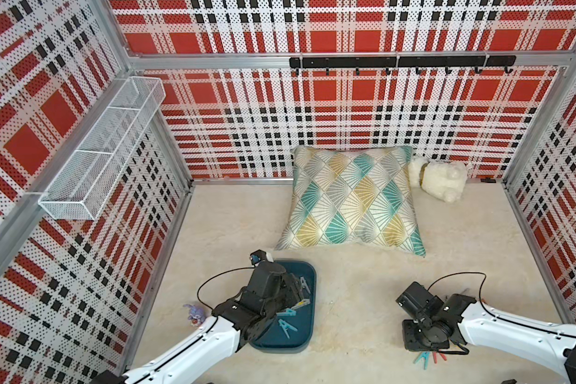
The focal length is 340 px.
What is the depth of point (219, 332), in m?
0.56
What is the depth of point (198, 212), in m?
1.16
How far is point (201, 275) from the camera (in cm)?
99.9
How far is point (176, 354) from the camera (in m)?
0.49
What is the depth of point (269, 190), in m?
1.21
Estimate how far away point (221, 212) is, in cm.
115.6
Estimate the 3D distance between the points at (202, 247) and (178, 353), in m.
0.61
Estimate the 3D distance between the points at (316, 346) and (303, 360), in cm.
4.6
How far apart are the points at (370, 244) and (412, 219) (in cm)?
14.4
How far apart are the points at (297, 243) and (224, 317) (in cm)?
37.9
